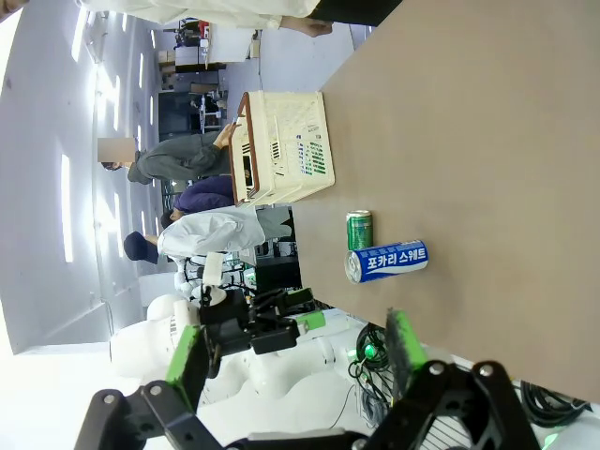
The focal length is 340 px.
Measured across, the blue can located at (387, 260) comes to 1.9 inches.
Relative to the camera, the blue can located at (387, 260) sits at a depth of 19.8 inches.
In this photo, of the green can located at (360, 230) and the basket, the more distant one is the basket.
